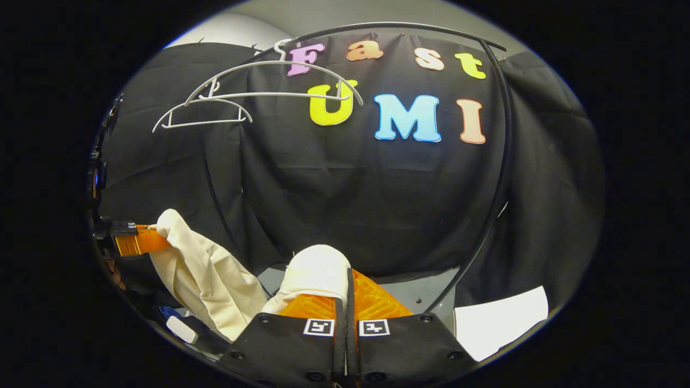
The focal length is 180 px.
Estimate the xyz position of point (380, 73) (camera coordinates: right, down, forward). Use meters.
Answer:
(0.193, -0.756, 0.723)

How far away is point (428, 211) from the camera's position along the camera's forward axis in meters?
0.887

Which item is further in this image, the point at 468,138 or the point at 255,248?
the point at 255,248

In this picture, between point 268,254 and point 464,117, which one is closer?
point 464,117

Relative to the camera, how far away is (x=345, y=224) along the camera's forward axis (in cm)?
99.1

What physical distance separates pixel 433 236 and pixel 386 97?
3.097 feet

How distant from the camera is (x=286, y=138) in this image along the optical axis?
913mm

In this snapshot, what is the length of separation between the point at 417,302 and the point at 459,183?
88.6 cm

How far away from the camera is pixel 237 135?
89.3 centimetres

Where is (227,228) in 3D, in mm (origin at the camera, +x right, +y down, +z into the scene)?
(-551, 180, 663)

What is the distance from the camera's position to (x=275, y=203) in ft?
3.387

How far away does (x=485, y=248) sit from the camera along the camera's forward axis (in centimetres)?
81.8

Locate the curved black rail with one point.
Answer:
(404, 27)

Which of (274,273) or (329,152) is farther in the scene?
(274,273)

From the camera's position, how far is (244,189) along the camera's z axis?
1034 millimetres

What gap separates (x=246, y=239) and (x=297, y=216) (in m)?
0.463

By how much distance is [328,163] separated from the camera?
90.8 centimetres

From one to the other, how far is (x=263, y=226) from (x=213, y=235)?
38.4cm
